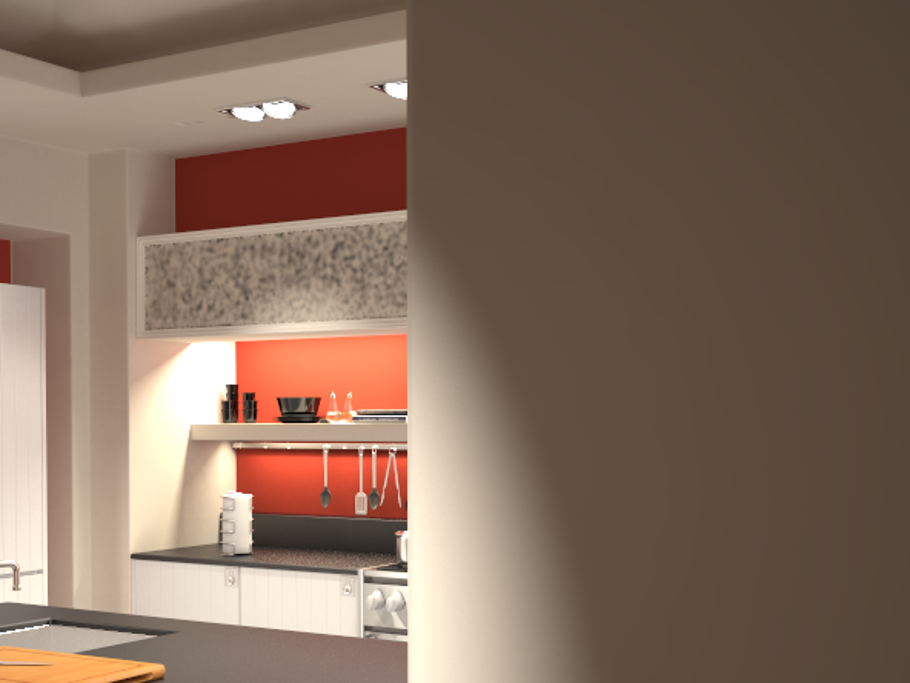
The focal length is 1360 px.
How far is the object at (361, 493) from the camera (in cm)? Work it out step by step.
Edges: (361, 445), (361, 517)
Actual size ≈ 36.6 cm
Apparent size = 517 − 445 = 72 px
Depth = focal length × actual size / apparent size = 1360 × 36.6 / 72 = 691.3 cm
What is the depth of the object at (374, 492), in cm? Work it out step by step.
Edges: (375, 447), (374, 509)
Actual size ≈ 31.5 cm
Apparent size = √((375 − 374)² + (509 − 447)²) = 62 px
Depth = focal length × actual size / apparent size = 1360 × 31.5 / 62 = 691.0 cm
